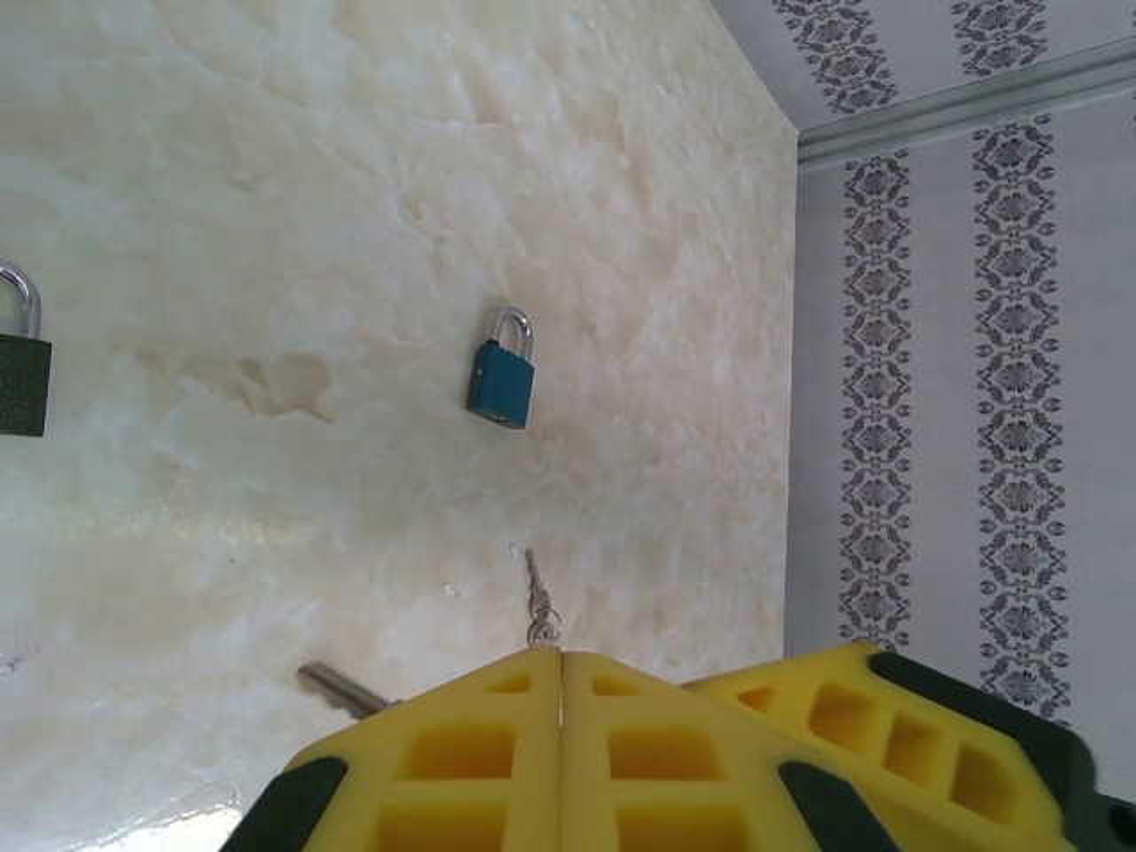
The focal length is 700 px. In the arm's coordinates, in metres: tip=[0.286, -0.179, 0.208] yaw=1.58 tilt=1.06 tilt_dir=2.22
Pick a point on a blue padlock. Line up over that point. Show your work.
Blue padlock: at (501, 377)
Where the gripper would land: (23, 580)
Gap right in the picture ~ 0.195 m
Gap up in the picture ~ 0.087 m
Picture right, in the arm's axes = (cos(yaw), sin(yaw)) = (cos(1.58), sin(1.58)) = (-0.009, 1.000)
Picture up, in the arm's axes = (-sin(yaw), cos(yaw)) = (-1.000, -0.009)
Move = gap right * picture right + gap up * picture up = 0.195 * (-0.009, 1.000) + 0.087 * (-1.000, -0.009) = (-0.089, 0.194) m
Goal = tip + move = (0.286, -0.179) + (-0.089, 0.194) = (0.197, 0.015) m
Distance to move = sqrt((-0.089)**2 + 0.194**2) = 0.213 m
Lined up to begin with (within 0.02 m)? 0.213 >= 0.02, so no
